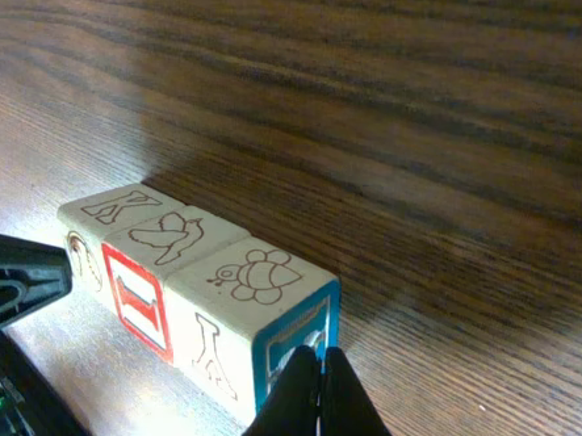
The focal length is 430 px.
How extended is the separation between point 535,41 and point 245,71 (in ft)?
0.212

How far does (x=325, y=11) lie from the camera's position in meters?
0.083

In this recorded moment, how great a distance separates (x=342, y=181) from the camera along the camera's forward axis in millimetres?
94

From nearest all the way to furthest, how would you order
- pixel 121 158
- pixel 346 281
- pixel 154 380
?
pixel 346 281 → pixel 121 158 → pixel 154 380

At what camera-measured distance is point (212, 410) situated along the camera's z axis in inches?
7.28

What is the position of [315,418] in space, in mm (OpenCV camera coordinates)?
(4, 33, 71)

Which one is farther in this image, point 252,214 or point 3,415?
point 3,415

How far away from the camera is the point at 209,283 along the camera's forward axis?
10.0 centimetres

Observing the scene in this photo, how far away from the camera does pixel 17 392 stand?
0.438 metres

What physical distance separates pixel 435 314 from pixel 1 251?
0.130m

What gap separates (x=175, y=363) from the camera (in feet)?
0.367

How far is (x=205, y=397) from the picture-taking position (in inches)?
7.31

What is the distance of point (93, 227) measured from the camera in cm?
12.5

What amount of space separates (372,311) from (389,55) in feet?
0.190

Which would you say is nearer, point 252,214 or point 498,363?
point 498,363

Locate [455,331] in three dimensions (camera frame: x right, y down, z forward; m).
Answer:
(0.034, 0.024, 0.087)

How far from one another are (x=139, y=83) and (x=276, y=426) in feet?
0.374

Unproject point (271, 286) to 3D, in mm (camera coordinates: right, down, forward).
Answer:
(-4, 16, 99)

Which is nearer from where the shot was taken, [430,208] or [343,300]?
[430,208]

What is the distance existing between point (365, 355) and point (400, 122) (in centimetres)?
6.0

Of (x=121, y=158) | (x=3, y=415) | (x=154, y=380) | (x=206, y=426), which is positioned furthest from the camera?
(x=3, y=415)

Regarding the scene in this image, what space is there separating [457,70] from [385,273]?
0.045 metres

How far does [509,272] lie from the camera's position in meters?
0.075
